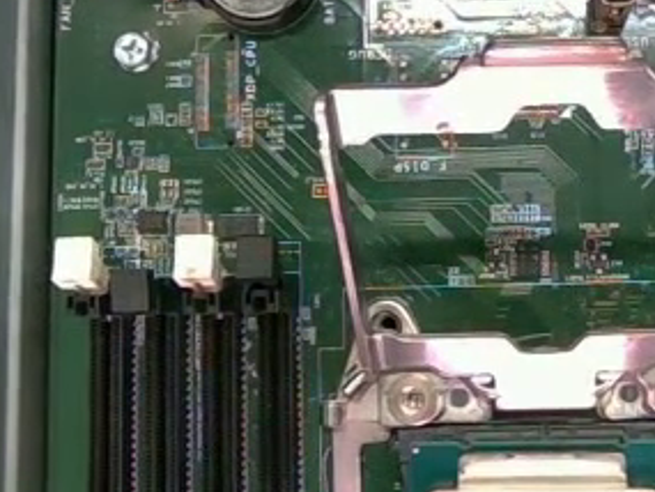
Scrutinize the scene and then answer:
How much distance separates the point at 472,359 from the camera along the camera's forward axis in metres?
0.16

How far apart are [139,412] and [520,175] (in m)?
0.08

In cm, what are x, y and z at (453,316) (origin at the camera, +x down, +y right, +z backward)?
(1.3, 2.3, -16.4)

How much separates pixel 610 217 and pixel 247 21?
7.6cm

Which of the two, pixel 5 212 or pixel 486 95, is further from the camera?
pixel 5 212

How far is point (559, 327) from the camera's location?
16.0cm

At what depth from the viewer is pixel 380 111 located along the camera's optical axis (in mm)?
115

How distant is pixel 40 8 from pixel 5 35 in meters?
0.01

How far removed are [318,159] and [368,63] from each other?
0.02 metres

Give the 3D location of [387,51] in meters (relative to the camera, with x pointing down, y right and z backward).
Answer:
(-0.036, 0.011, -0.169)

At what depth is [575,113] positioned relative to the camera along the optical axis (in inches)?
6.39

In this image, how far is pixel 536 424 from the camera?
15.5 centimetres

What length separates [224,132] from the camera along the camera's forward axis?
0.571 feet

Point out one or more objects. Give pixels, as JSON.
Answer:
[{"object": "cpu cover", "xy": [545, 79]}]

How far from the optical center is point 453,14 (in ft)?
0.55

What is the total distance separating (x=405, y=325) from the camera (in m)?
0.17

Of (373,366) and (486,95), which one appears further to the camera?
(373,366)
